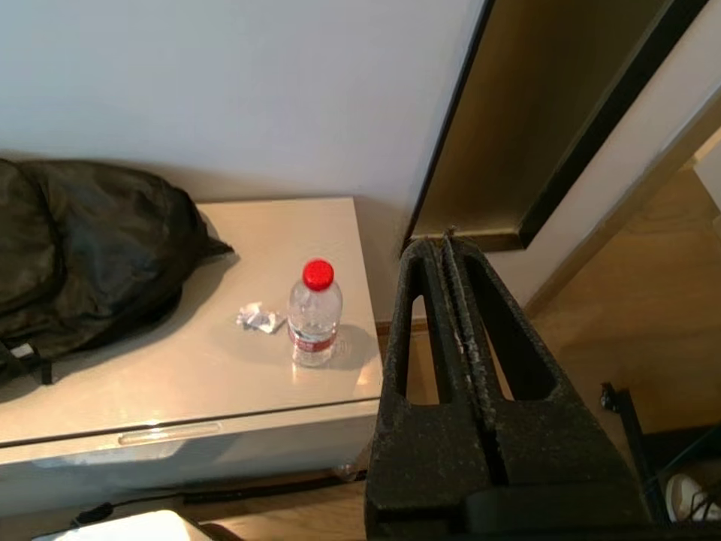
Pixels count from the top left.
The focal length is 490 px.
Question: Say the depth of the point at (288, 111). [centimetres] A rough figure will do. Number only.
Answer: 62

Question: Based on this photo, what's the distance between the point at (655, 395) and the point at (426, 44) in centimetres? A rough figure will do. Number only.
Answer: 142

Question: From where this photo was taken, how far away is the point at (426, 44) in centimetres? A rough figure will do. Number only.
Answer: 57

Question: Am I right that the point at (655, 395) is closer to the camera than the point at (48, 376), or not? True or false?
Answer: false

